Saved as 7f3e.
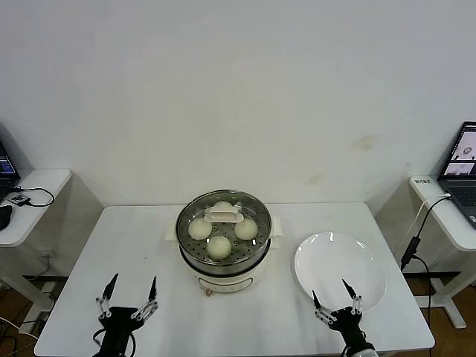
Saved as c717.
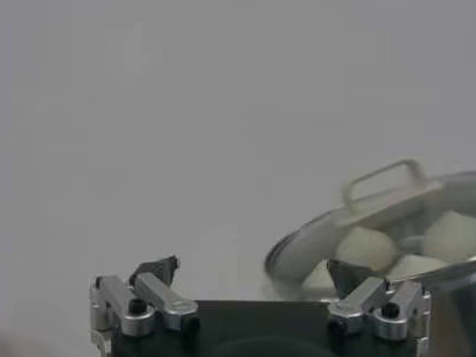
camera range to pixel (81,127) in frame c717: 0.69 m
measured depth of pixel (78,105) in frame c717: 0.69 m
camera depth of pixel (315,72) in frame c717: 0.68 m
